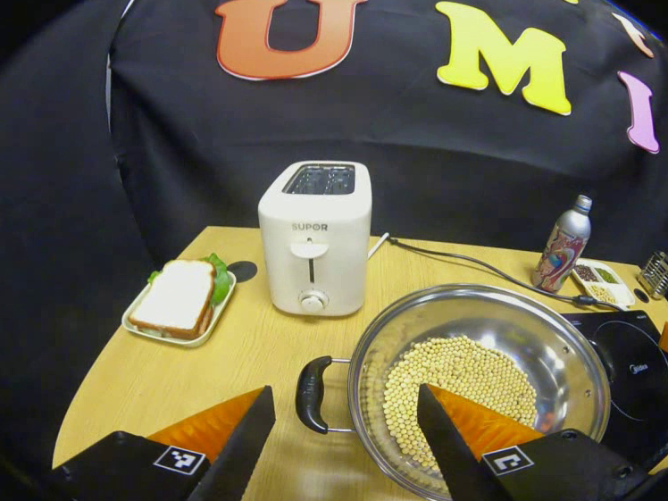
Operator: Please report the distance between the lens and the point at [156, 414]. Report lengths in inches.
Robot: Around 7.7 inches.
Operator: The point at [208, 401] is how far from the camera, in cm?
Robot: Depth: 22.0 centimeters.
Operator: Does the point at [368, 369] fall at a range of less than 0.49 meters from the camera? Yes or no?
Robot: Yes.
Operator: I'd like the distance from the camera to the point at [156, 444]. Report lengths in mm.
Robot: 65 millimeters.
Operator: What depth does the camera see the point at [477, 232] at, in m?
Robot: Somewhere near 0.598 meters.
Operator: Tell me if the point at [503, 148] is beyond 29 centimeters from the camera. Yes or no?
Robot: Yes.
